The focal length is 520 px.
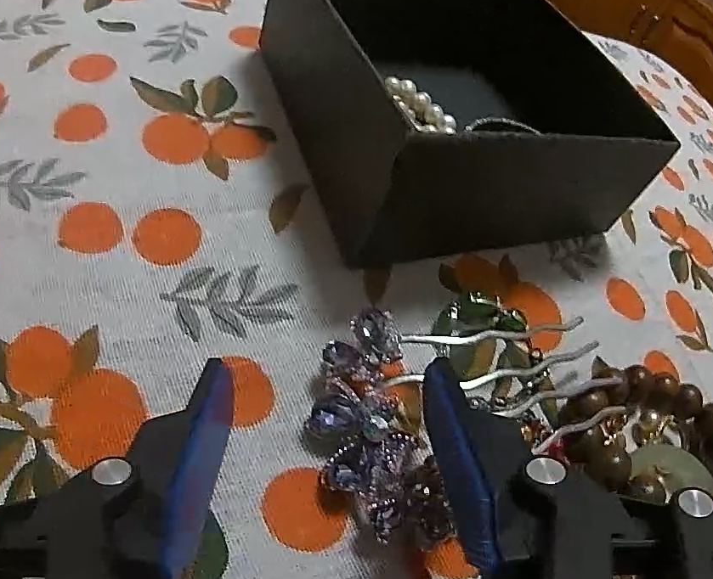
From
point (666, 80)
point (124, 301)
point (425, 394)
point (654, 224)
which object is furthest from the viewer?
point (666, 80)

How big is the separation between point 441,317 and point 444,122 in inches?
3.08

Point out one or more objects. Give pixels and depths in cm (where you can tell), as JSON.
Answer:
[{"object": "white pearl strand", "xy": [425, 106]}, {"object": "open black rectangular cardboard box", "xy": [501, 191], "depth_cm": 15.1}, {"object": "brown wooden bead bracelet", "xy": [671, 420]}, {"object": "purple rhinestone brooch-like ornament", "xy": [374, 429], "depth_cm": 12.5}, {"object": "pale green jade bangle", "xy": [676, 471]}]

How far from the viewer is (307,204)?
0.173 meters

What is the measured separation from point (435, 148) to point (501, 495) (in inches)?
3.20

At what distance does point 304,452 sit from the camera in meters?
0.128

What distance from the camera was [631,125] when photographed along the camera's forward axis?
0.186 m

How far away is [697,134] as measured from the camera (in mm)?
330

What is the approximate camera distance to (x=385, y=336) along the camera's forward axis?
143 millimetres

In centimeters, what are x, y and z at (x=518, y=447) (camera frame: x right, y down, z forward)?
(2.9, 2.8, 8.7)

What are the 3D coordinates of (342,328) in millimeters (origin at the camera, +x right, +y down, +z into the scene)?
(-4, 11, 151)

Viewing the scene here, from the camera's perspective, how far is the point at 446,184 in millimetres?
138

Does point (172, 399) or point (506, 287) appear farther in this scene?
point (506, 287)

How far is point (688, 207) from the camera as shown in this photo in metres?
0.256

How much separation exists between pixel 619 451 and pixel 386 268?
0.310 feet

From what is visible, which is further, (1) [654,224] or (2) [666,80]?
(2) [666,80]

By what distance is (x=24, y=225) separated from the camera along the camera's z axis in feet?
0.446

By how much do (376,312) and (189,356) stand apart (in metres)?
0.052
